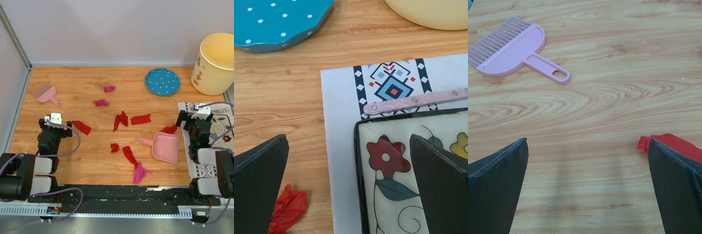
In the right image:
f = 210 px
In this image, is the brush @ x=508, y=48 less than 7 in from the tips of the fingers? nope
